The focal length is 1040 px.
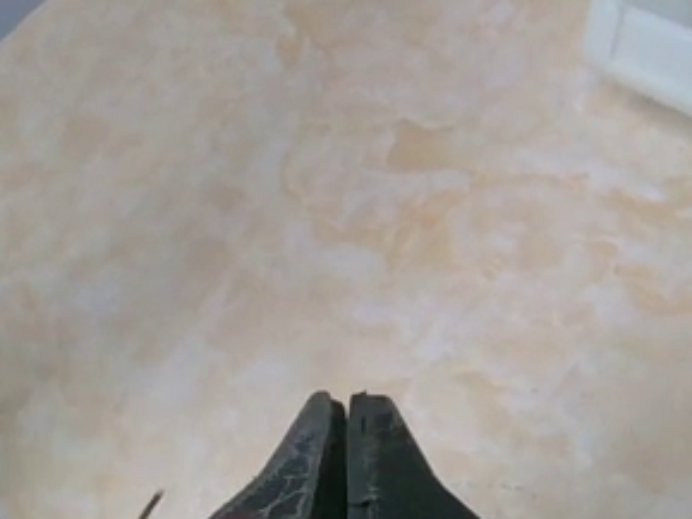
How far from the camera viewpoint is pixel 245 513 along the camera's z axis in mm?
98

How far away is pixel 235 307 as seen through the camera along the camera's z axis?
0.457 m

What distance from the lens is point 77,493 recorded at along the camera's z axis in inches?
17.28

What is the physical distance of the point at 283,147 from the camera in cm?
49.9

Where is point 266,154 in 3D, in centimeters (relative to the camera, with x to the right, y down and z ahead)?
(-3.7, -5.1, 50.2)

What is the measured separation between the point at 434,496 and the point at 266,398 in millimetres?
326

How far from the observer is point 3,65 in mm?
648

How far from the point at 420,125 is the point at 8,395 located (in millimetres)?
229

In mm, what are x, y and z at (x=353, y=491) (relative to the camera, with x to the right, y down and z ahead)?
(1, 23, 104)

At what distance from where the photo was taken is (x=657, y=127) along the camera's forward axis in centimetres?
41.0

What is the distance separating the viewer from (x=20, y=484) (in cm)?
45.7

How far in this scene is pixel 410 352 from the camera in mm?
405

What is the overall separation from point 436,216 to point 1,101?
32.1 cm

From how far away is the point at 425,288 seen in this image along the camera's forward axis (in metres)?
0.419

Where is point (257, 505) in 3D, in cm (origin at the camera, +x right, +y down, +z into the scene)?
(-0.8, 2.4, 9.9)

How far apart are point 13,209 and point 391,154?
0.224 m
